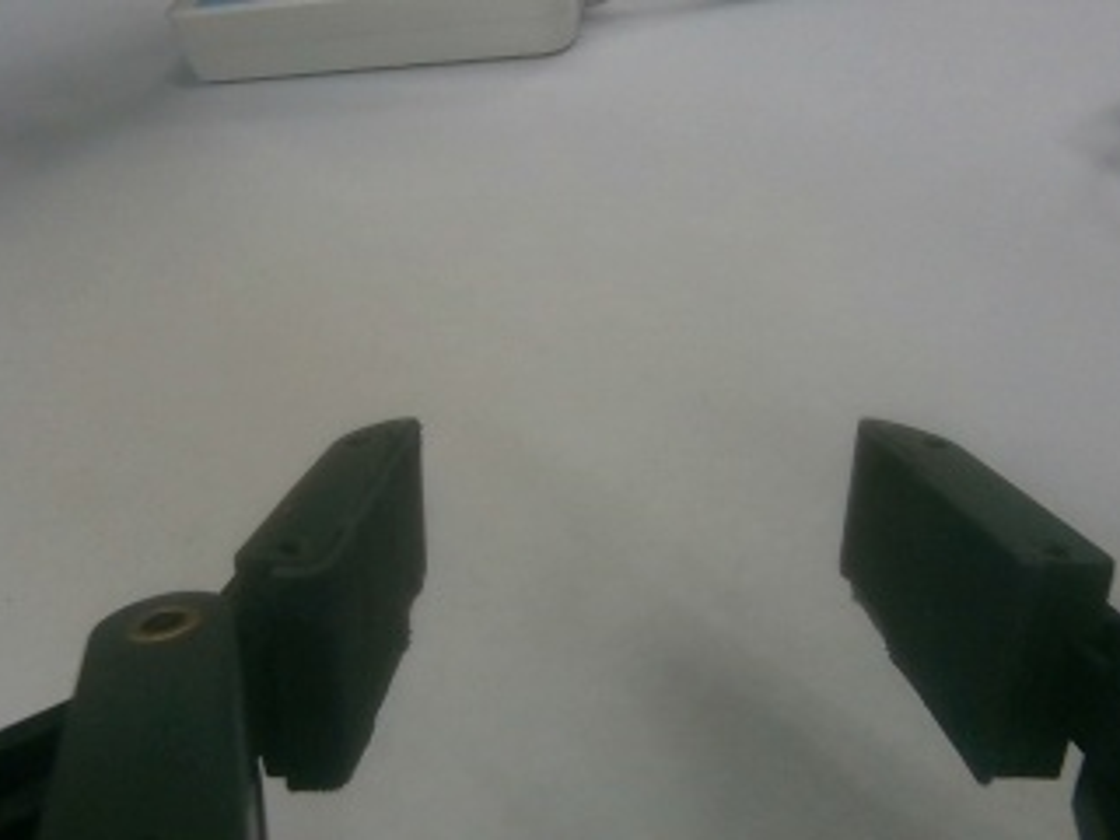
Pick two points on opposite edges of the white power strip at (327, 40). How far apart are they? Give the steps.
Actual span: about 15.9 cm
Edge pixels: (180, 40), (572, 40)
Apparent span = 572 - 180 = 392 px
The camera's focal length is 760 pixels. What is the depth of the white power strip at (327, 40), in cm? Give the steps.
Depth = focal length * actual span / apparent span = 760 * 15.9 / 392 = 30.8 cm
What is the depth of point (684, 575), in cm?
15.0
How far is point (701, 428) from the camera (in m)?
0.172
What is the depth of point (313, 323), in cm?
21.1
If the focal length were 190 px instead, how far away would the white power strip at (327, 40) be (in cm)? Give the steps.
Depth = focal length * actual span / apparent span = 190 * 15.9 / 392 = 7.7 cm
